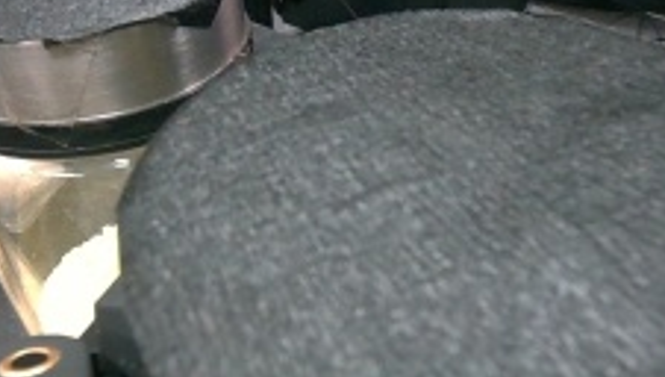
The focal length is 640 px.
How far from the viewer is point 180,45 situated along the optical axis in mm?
96

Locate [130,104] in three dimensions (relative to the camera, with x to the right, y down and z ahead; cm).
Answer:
(-2.9, -1.2, 9.6)

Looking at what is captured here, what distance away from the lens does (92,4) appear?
9.3 cm

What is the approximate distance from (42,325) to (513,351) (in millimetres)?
95

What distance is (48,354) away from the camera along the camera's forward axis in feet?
0.272

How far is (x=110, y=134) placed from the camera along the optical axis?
0.098 meters

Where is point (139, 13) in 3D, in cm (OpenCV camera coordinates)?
(-2.7, -2.4, 9.1)

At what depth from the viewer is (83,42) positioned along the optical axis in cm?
8.8

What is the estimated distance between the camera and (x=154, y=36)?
9.2 centimetres

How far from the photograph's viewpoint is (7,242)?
0.378ft

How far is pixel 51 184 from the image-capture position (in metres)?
0.102

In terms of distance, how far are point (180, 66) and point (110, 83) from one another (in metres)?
0.011

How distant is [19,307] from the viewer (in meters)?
0.124

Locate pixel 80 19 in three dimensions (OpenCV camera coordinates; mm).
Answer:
(-34, -23, 90)
